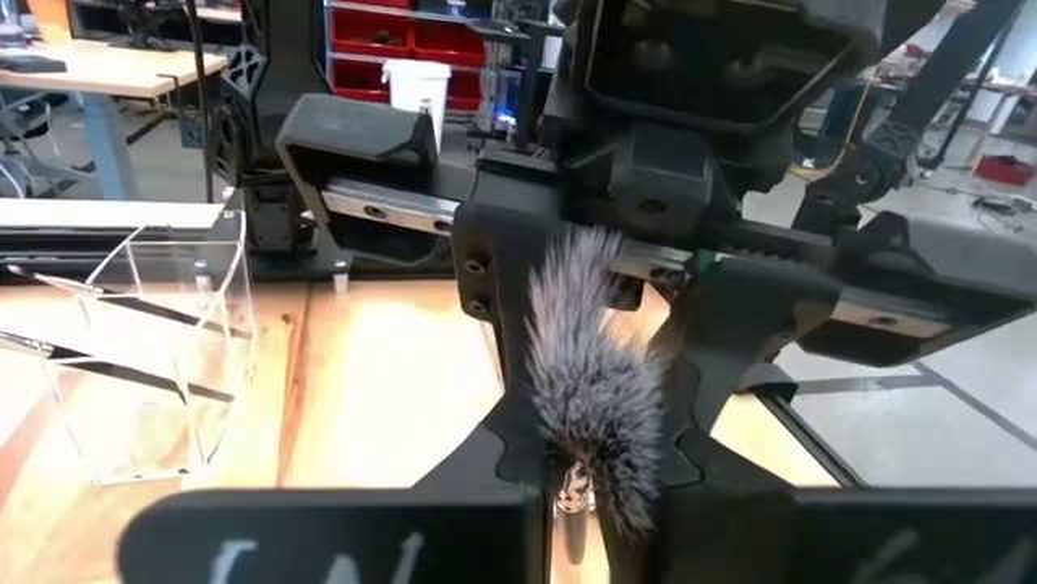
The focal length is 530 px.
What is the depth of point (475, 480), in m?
0.060
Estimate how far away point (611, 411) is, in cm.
8.2
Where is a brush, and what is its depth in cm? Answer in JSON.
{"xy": [592, 412], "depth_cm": 8.8}
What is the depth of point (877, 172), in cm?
55.1
